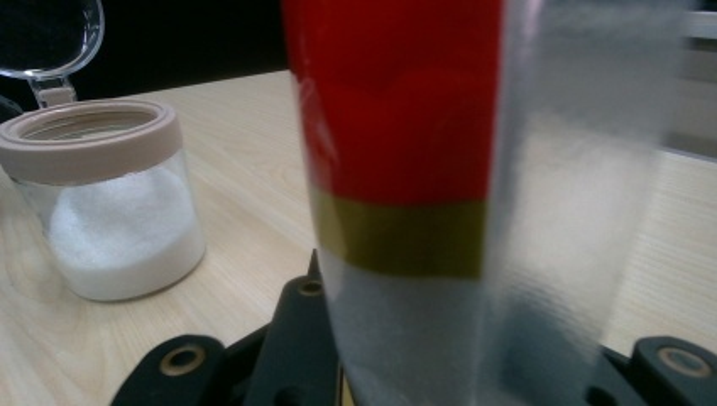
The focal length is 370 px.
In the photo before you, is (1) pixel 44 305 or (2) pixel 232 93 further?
(2) pixel 232 93

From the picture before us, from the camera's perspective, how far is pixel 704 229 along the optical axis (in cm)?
27.6

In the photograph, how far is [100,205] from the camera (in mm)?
175

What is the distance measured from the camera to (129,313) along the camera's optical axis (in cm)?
19.8

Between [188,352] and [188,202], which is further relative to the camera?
[188,202]

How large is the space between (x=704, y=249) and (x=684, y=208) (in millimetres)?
62

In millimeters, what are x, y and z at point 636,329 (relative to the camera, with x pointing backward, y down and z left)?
(-194, 67, -148)

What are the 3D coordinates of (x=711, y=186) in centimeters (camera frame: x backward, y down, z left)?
(-33.6, -1.5, -32.5)

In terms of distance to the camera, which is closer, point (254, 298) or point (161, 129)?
point (161, 129)

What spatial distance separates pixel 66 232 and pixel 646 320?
30.6cm

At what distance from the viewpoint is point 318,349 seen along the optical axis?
0.202 feet

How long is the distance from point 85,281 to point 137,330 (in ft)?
0.133

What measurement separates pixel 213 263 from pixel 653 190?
1.220 ft

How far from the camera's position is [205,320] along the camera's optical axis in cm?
19.5

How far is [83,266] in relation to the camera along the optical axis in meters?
0.190

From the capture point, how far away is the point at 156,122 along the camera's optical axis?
185mm

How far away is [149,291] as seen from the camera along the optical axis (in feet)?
0.679
